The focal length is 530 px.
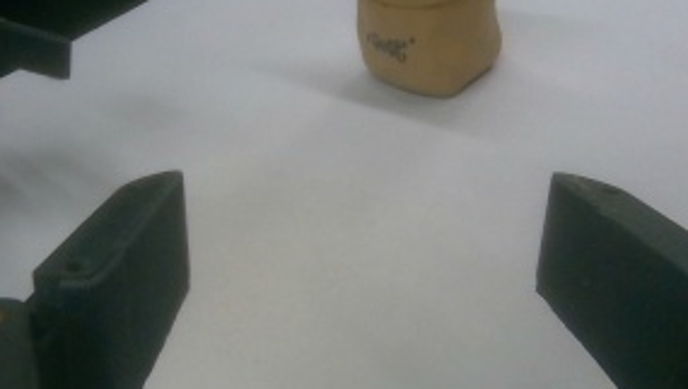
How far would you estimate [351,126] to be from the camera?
30.5 cm

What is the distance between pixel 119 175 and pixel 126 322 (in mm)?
270

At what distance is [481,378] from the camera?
18.3 cm

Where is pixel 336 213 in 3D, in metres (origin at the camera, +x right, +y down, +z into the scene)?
(-0.004, 0.009, 0.255)

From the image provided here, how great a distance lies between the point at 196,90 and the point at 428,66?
178 mm

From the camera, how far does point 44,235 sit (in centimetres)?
28.8

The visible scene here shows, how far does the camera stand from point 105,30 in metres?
0.51

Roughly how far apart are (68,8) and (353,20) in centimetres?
69.8

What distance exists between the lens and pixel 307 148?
0.30 metres

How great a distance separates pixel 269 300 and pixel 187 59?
271mm

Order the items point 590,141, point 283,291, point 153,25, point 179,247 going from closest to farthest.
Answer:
point 179,247 < point 283,291 < point 590,141 < point 153,25

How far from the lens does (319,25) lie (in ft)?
1.37

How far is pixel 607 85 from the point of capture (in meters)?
0.29

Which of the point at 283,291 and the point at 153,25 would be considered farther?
the point at 153,25

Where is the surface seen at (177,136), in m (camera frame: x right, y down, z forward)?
(-0.109, -0.038, 0.337)

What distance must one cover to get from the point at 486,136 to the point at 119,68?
321mm

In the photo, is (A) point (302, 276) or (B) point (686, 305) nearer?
(B) point (686, 305)

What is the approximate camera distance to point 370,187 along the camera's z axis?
0.26 m

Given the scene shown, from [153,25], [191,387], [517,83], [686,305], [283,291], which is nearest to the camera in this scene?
[686,305]

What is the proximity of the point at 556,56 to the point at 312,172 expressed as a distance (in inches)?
6.48

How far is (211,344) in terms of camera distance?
214mm

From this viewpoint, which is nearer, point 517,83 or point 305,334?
point 305,334

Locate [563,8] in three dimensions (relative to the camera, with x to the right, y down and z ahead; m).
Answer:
(0.149, -0.127, 0.358)
